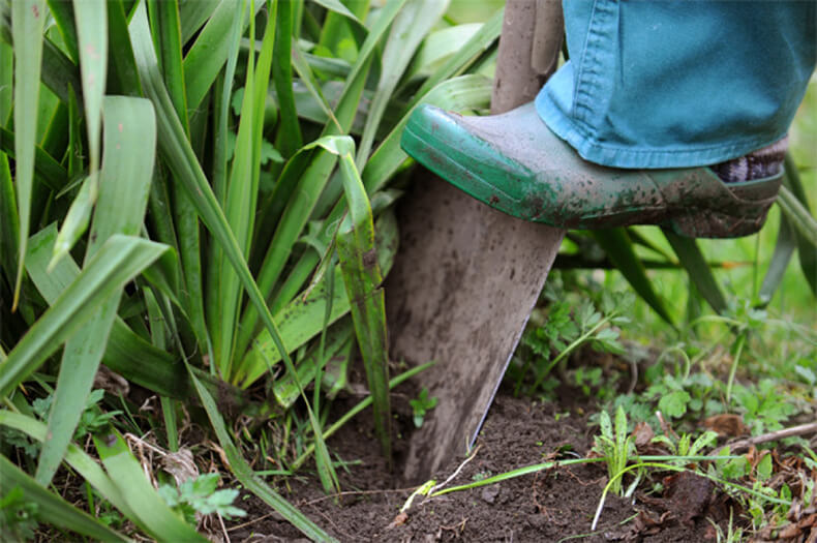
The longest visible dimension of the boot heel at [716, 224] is 80 millimetres.
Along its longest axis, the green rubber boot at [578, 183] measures 280 millimetres.
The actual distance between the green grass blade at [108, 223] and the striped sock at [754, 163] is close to 498 millimetres.
